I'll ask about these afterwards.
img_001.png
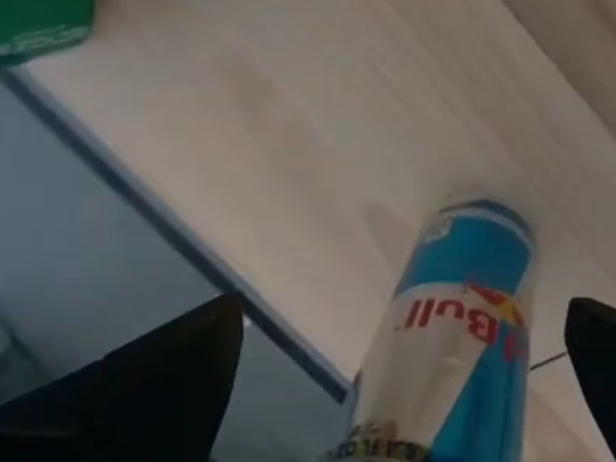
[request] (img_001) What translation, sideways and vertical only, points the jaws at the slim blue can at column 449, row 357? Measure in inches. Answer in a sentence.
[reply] The planar move that aligns the end effector with the slim blue can at column 449, row 357 is 0.5 inches right and 1.1 inches down.
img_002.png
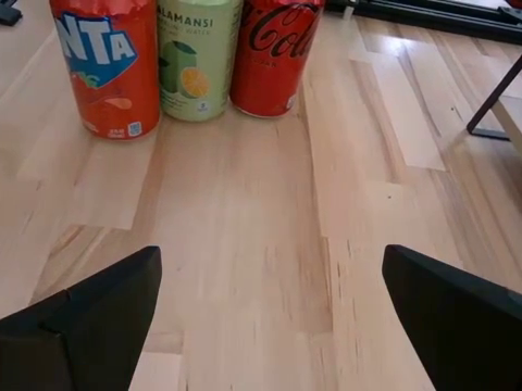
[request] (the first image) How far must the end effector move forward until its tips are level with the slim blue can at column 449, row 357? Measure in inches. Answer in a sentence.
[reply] The approach depth from the fingertips to the slim blue can at column 449, row 357 is about 1.1 inches.
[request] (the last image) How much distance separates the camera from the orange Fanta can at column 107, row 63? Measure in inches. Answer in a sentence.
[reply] The estimated depth of the orange Fanta can at column 107, row 63 from the camera is 9.2 inches.
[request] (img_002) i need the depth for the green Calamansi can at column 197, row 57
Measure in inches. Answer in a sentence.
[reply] In camera coordinates, the green Calamansi can at column 197, row 57 has a depth of 10.5 inches.
